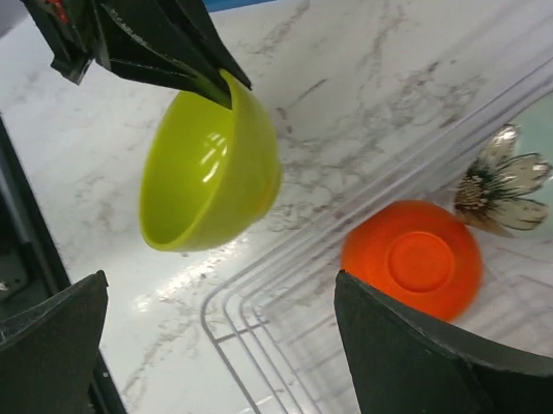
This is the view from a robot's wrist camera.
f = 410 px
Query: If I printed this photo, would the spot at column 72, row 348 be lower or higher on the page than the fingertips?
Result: lower
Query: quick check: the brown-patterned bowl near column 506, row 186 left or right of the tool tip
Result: right
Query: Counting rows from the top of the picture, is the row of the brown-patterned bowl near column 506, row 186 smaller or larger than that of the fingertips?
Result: smaller
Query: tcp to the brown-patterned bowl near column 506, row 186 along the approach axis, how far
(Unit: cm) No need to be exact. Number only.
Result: 11
